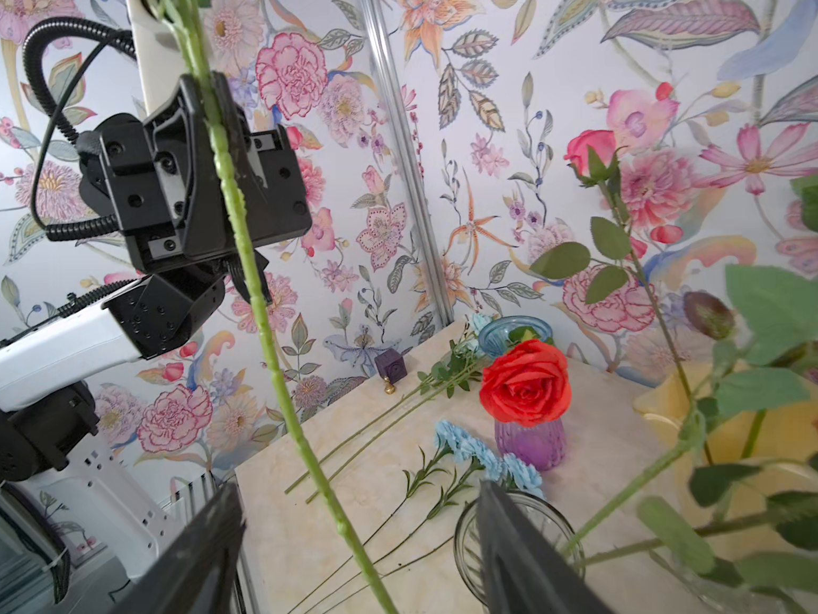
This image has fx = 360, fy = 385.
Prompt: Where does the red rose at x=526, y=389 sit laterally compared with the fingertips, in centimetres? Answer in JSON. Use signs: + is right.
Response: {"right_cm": 14.6}

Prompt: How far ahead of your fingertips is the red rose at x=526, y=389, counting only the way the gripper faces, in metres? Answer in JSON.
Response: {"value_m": 0.186}

